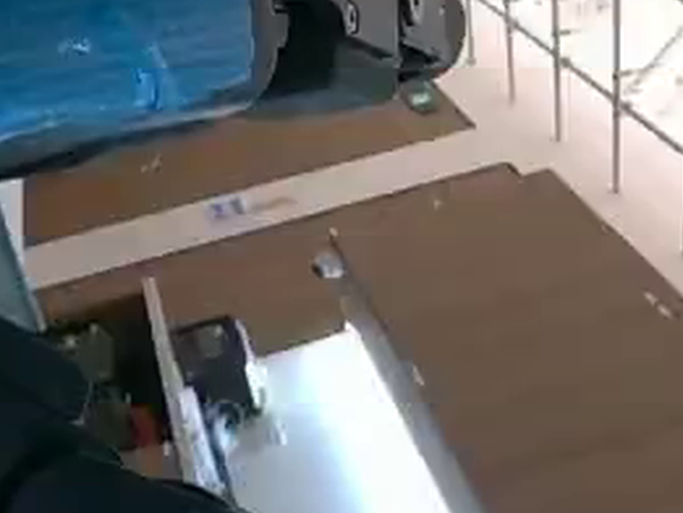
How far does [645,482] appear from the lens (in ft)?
9.008

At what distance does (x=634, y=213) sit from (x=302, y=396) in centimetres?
154.7

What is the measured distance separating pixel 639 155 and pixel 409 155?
0.933m

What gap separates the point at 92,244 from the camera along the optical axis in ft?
13.272

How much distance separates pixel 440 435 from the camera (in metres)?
2.952

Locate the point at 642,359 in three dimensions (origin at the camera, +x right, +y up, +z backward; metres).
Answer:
(0.904, -0.315, -3.132)

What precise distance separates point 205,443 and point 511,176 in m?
1.649

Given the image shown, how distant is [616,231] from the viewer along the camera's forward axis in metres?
3.706

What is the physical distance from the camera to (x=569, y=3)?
4463 millimetres

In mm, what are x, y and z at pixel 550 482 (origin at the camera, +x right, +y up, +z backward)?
(564, -614, -2774)

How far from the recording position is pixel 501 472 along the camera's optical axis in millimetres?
2816

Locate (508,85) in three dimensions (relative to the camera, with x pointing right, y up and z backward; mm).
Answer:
(768, 786, -4858)

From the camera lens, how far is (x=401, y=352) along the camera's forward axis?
3.249 meters

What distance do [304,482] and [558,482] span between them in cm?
78.4

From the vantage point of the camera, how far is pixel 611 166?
4315 mm

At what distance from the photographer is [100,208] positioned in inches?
167.22

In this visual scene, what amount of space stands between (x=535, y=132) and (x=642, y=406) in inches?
72.43

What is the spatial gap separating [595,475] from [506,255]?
1.041 metres

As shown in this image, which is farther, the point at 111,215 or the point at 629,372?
the point at 111,215
